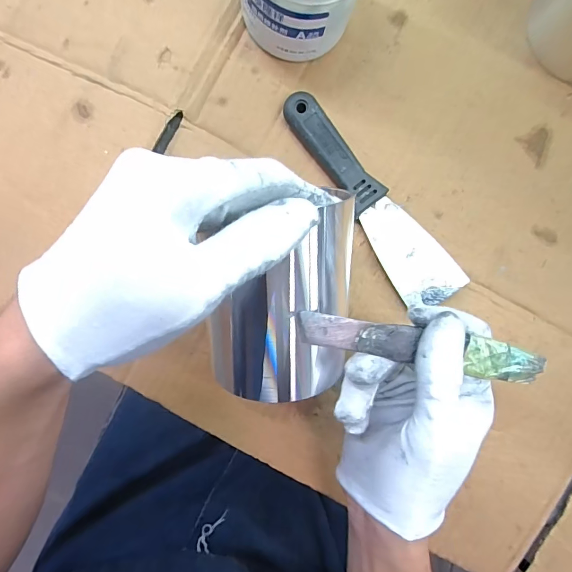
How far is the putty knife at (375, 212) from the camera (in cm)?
28.2
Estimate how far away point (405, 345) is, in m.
0.198
